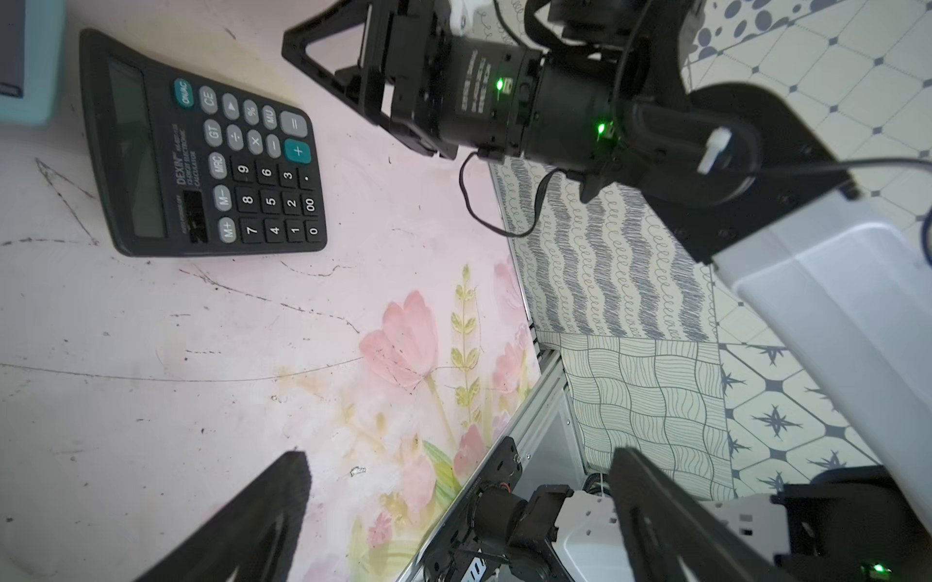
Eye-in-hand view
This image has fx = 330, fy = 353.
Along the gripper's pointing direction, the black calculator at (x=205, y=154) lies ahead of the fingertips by 7 inches.
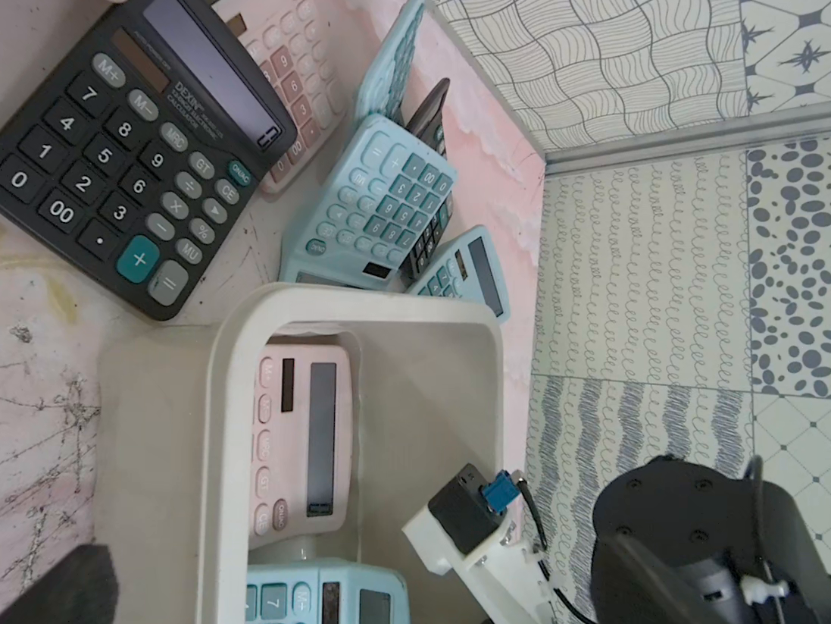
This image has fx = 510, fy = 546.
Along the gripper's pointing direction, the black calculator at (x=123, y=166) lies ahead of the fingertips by 8 inches.
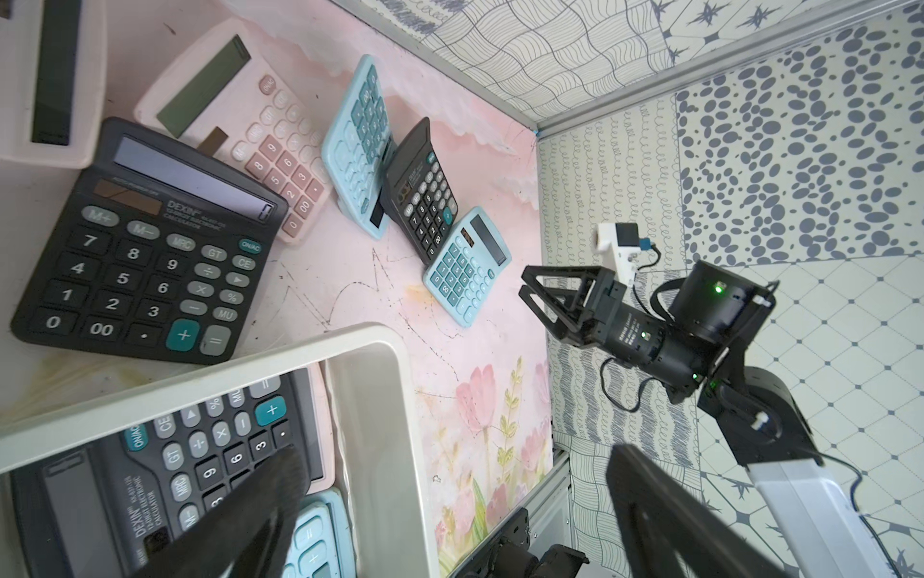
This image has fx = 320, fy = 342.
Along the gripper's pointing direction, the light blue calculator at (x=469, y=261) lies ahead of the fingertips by 16 inches.
